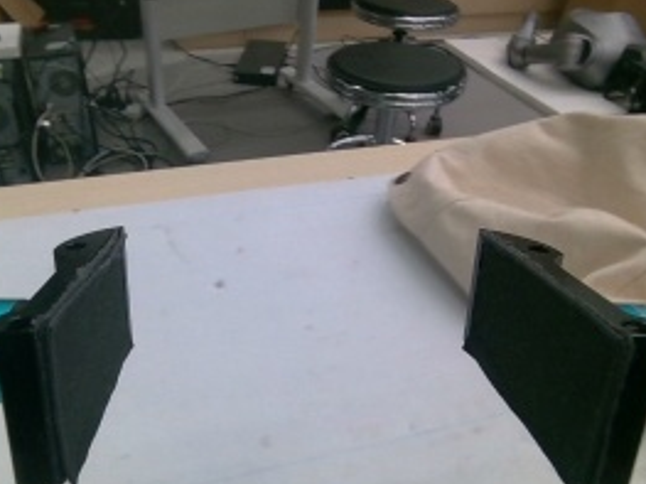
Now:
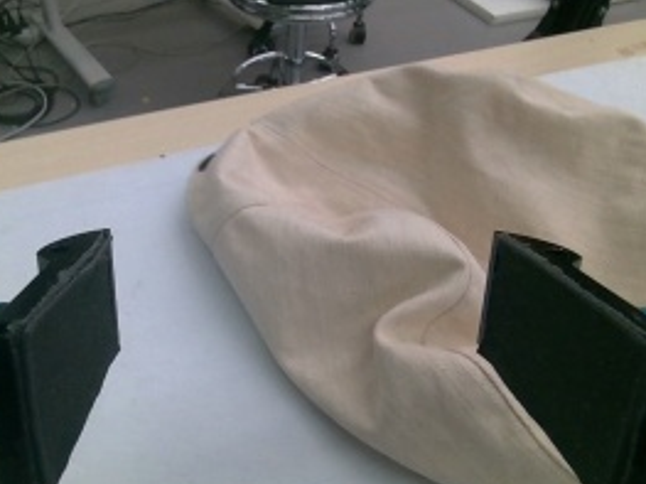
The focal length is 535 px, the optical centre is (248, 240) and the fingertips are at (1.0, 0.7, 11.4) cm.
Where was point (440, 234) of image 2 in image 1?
[627, 223]
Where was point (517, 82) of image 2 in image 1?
out of view
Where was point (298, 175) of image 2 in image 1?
[477, 192]
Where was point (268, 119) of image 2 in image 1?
[454, 147]
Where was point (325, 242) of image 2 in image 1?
[535, 221]
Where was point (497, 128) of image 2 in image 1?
out of view
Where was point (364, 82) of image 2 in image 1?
[532, 124]
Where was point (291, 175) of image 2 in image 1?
[470, 191]
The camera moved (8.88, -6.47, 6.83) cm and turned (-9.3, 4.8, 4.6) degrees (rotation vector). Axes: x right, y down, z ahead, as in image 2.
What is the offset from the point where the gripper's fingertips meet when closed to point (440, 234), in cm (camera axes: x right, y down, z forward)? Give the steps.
Same point in image 1: (627, 223)
Lens distortion: small
Corrected for the turn = (627, 223) rotated by (9.3, -4.8, -4.6) degrees = (565, 110)
Parallax in x = 565 - 440 = 125 px
Pixels from centre = 565 - 248 = 317 px
Depth = (focal length * move right - pixels from centre * move ahead) / parallax = (535 * 8.88 - 317 * 6.83) / 125 = (4750.8 - 2165.11) / 125 = 2585.69 / 125 = 20.7 cm
Right of the camera = (x - centre x) * depth / focal length = (440 - 248) * 20.7 / 535 = 7.4 cm
Down from the camera = (y - centre y) * depth / focal length = (234 - 240) * 20.7 / 535 = -0.2 cm
From the fingertips = (right, down, depth) - fingertips = (7.4, -0.2, 20.7) - (1.0, 0.7, 11.4) = (6.4, -0.9, 9.3) cm
If I closed now, would that point be between the fingertips? no
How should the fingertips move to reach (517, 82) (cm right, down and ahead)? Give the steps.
Same point in image 1: out of view, so can't triangulate
Depth by eye ≈ 24.5 cm
Right of the camera = (x - centre x) * depth / focal length = (517 - 248) * 24.5 / 535 = 12.3 cm
Down from the camera = (y - centre y) * depth / focal length = (82 - 240) * 24.5 / 535 = -7.2 cm
From the fingertips = (right, down, depth) - fingertips = (12.3, -7.2, 24.5) - (1.0, 0.7, 11.4) = (11.3, -7.9, 13.1) cm
If I closed now, would that point be between the fingertips? no
